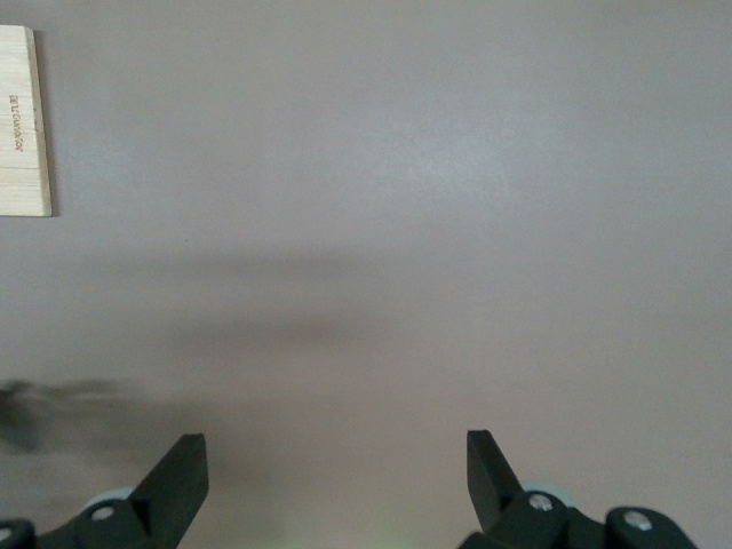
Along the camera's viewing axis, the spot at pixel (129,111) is 58.7 cm out.
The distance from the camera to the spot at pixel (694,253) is 60.9 cm.
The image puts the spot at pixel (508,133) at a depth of 58.6 cm.
